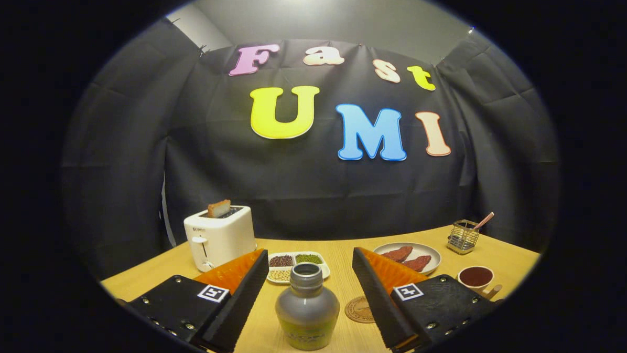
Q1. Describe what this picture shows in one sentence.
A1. A two-fingered gripper reaches over a light wooden table holding a grey bottle, a white toaster with bread in it, and several dishes of food, with colourful letters spelling "Fast UMI" on a black cloth backdrop.

Q2. Give the 3D distance separating the white toaster seen at (219,238) and the round brown coaster seen at (359,309). Measure in inches. A rough figure will do. Number only.
A2. 12

Q3. Which one is less deep in the scene, the round brown coaster seen at (359,309) or the surface at (365,104)?
A3. round brown coaster seen at (359,309)

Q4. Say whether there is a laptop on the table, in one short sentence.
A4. No, there is no laptop on the table.

Q5. How far away does the surface at (411,194) sit from the point where this was shot, in inches? A rough figure will do. Number only.
A5. 26

Q6. Camera distance of the white toaster seen at (219,238), in inches? A rough figure will do. Number only.
A6. 11

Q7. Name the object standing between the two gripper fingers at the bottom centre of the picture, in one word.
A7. Bottle

